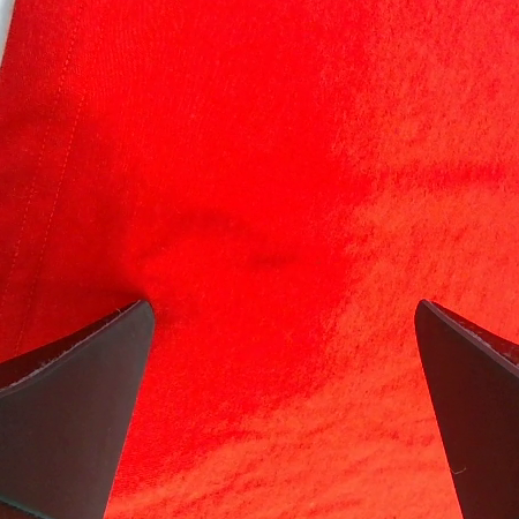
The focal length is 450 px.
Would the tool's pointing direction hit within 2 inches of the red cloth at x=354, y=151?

yep

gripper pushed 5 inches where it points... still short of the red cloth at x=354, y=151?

nope

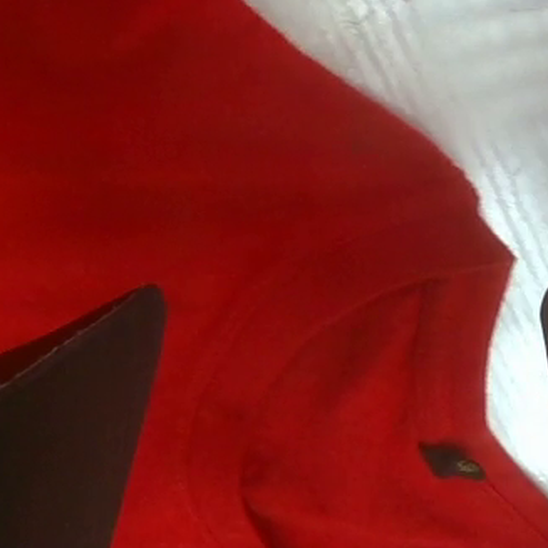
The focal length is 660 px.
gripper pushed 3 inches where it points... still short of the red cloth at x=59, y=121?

nope

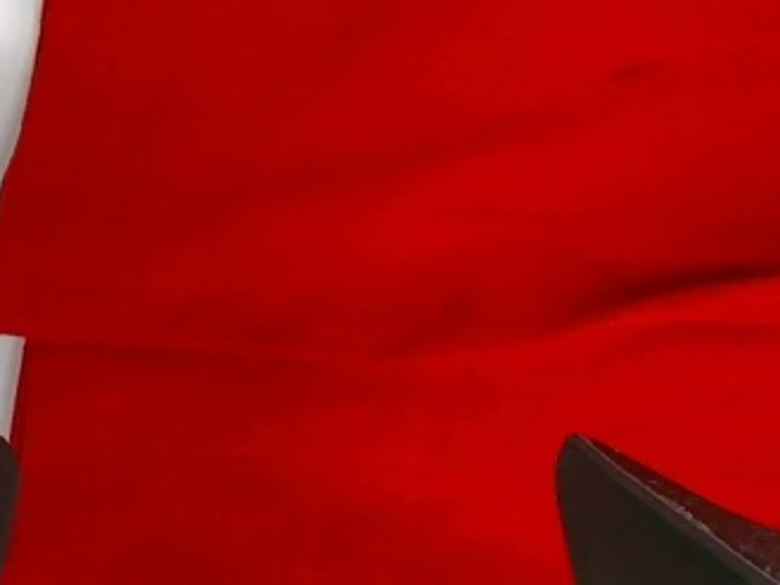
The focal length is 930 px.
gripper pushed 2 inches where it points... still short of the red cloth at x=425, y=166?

yep

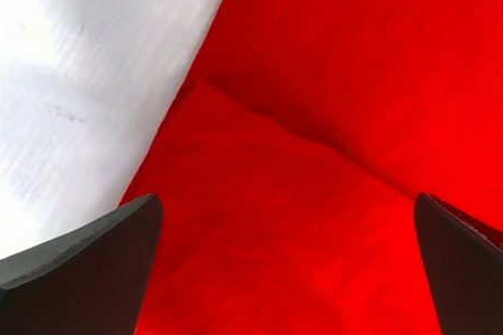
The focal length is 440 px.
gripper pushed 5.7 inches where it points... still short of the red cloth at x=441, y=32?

nope

